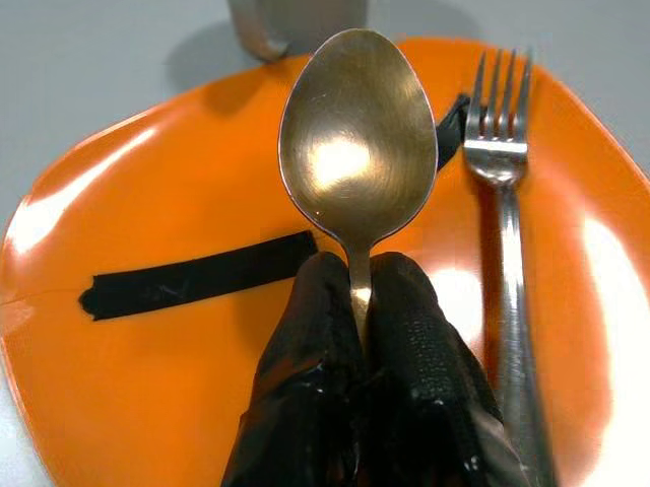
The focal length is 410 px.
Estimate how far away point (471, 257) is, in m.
0.136
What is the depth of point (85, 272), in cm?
14.9
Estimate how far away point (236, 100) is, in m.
0.181
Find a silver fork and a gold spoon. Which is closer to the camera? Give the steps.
Silver fork: pixel (500, 172), depth ≈ 14.6 cm
Gold spoon: pixel (358, 133), depth ≈ 11.0 cm
Compare the depths: 11.0 < 14.6
Closer: gold spoon
